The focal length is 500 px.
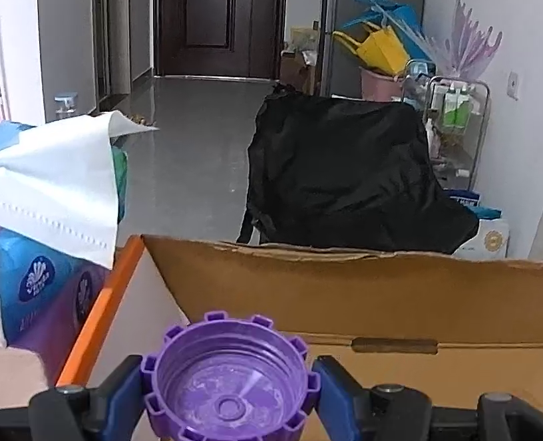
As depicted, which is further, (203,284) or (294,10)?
(294,10)

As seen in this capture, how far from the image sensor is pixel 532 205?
1.41 metres

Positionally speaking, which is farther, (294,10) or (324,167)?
(294,10)

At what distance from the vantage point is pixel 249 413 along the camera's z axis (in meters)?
0.14

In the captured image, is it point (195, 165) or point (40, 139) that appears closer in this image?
point (40, 139)

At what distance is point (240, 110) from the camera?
3578 millimetres

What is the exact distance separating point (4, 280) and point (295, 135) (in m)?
1.19

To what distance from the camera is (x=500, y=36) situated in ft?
5.42

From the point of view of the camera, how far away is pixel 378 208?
133.0cm

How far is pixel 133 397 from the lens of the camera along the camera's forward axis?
12.4 centimetres

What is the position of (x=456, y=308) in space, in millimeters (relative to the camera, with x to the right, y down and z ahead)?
(120, 55, 302)

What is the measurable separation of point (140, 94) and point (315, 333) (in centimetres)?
382.0

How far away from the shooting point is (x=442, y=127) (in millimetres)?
1719

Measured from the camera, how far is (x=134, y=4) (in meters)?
3.74

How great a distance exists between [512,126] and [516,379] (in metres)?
1.52

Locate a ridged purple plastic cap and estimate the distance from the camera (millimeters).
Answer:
(230, 404), 146 millimeters

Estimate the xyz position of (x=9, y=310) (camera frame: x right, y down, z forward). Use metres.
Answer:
(-0.113, 0.038, 0.192)

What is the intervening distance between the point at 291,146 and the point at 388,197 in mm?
297
